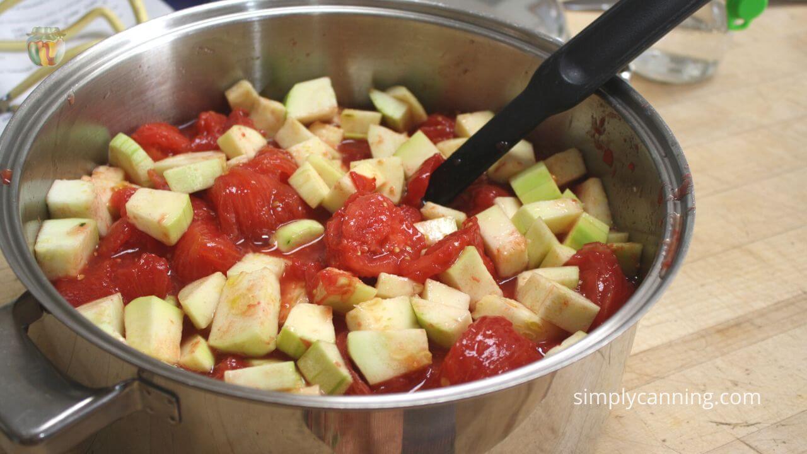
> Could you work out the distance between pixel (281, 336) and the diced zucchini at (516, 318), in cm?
Straight line: 9.2 centimetres.
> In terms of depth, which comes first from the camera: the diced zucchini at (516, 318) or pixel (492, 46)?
That's the diced zucchini at (516, 318).
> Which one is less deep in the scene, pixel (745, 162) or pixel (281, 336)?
Pixel (281, 336), it seems.
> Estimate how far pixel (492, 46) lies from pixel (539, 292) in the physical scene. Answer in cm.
Estimated: 14.6 centimetres.
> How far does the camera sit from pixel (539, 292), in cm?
Estimated at 44.1 centimetres.
